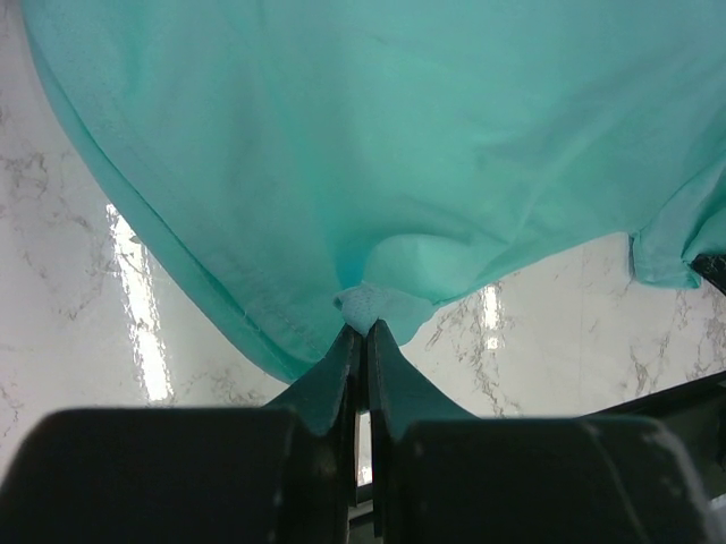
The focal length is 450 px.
In this picture, how far from the camera is the surface at (x=10, y=406)? -> approx. 22.6 centimetres
What depth does the camera see the surface at (x=682, y=346) at? -> approx. 40.5 centimetres
Range to the surface at (x=598, y=320)? -> approx. 36.1 centimetres
At what distance from the camera does the surface at (x=208, y=474) appear? -> approx. 3.1 centimetres
Tell me by how much the surface at (x=687, y=246) is farther from the camera than the surface at (x=368, y=91). -> approx. 10.3 centimetres
Distance, the surface at (x=368, y=91) to the surface at (x=682, y=346)? -> approx. 36.7 centimetres
Next, the distance between the surface at (x=10, y=406) and the surface at (x=208, y=474). -> approx. 26.6 centimetres
Camera-to-surface at (x=535, y=375) range? -> approx. 34.7 centimetres
